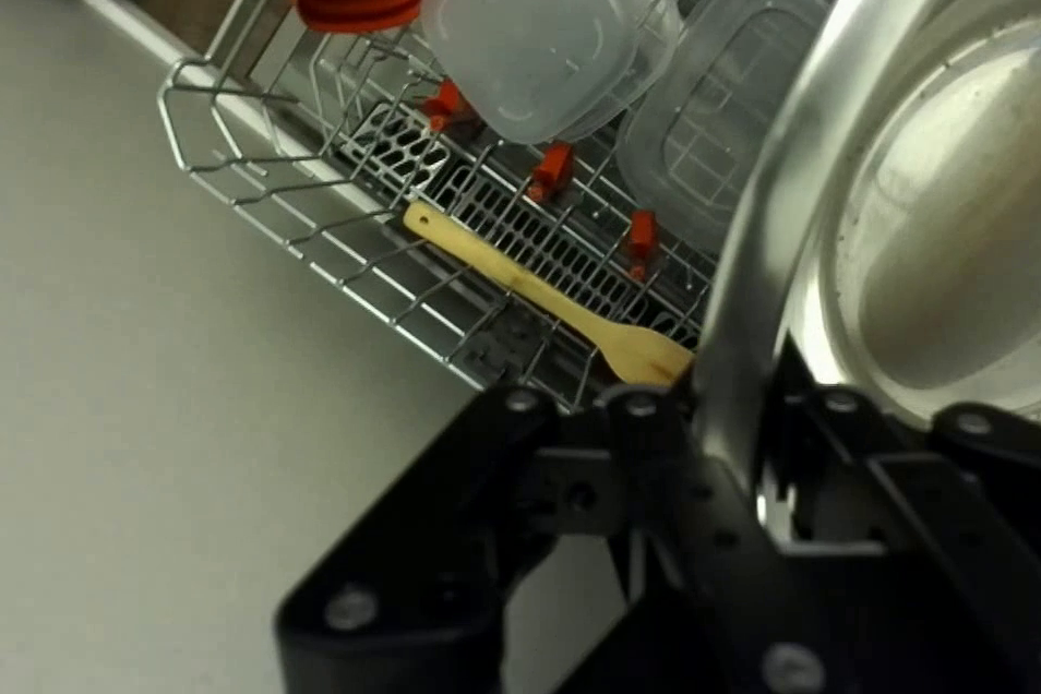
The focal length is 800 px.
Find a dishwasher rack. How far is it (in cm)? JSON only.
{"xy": [343, 128], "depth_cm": 69.0}
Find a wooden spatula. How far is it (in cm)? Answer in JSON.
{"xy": [643, 354], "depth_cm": 66.6}
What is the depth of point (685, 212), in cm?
60.4
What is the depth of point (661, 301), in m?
0.658
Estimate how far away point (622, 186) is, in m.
0.643
